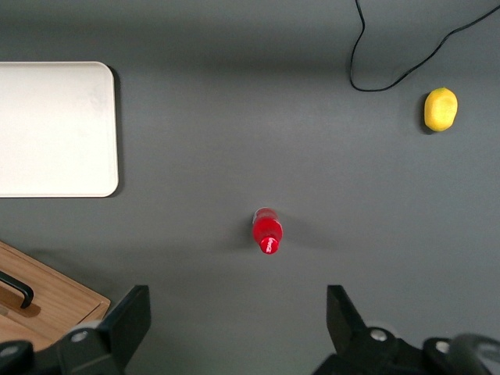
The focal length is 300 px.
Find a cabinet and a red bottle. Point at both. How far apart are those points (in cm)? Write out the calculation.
Cabinet: at (55, 308), depth ≈ 53.8 cm
Red bottle: at (267, 231), depth ≈ 47.2 cm
Difference in the image plane ≈ 40.9 cm
Depth difference = 53.8 - 47.2 = 6.6 cm
Distance = √(difference in the image plane² + depth difference²) = √(40.9² + 6.6²) = 41.4 cm
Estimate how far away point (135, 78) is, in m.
0.596
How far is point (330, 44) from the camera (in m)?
0.592
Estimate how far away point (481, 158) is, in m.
0.616
